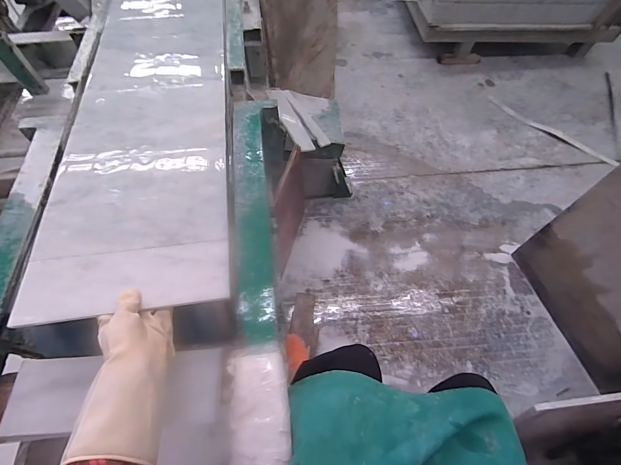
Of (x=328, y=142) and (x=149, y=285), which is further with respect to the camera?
(x=328, y=142)

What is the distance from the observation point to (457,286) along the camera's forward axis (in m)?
1.28

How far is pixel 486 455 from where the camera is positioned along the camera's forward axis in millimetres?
448

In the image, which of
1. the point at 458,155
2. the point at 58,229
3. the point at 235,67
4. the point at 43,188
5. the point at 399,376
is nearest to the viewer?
the point at 58,229

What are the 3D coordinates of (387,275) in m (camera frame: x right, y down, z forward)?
(0.310, 0.173, 1.300)

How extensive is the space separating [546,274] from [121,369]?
1.34m

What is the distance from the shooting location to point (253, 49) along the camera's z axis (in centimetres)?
115.0

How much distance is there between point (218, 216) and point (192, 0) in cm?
73.0

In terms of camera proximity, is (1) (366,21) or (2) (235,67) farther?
(1) (366,21)

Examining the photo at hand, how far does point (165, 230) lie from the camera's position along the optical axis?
1.747ft

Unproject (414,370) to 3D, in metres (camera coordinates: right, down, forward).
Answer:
(0.359, 0.479, 1.120)

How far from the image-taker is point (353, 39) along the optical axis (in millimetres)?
2065

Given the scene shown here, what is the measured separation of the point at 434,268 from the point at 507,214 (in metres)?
0.46

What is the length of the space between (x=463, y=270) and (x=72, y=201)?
1.29m

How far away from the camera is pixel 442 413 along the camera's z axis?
0.48m

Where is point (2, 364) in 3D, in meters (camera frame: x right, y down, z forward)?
(-0.496, 0.212, 0.521)

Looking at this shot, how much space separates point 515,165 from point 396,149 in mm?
559

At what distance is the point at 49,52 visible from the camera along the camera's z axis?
44.05 inches

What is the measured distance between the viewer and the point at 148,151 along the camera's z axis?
2.067 ft

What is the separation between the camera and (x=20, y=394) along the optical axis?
0.47 metres

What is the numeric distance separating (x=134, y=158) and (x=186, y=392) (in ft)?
2.49

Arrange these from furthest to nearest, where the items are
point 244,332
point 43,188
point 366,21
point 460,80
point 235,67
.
point 366,21 > point 460,80 > point 235,67 > point 43,188 > point 244,332

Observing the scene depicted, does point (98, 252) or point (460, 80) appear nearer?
point (98, 252)
